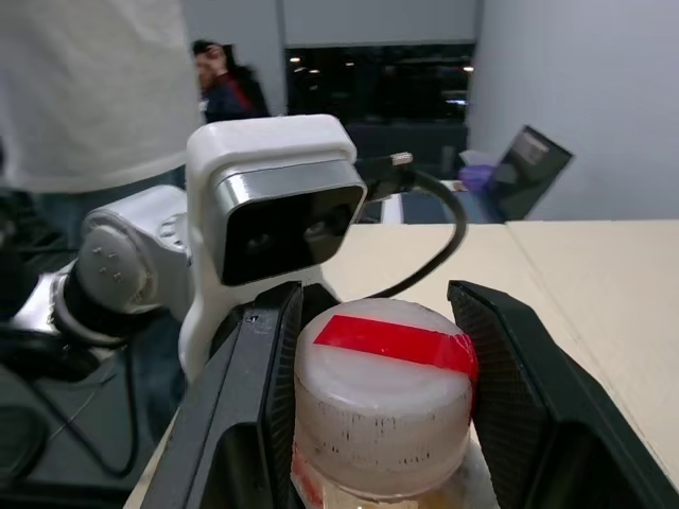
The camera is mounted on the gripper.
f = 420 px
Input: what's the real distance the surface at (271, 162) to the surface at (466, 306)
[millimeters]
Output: 60 mm
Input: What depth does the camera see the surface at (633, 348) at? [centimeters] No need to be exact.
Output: 41 cm
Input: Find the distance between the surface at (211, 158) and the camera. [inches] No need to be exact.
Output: 4 in
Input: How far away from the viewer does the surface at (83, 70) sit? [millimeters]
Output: 628 mm
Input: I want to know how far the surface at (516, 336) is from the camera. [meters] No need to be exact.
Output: 0.07 m
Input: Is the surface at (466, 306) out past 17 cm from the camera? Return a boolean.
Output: False
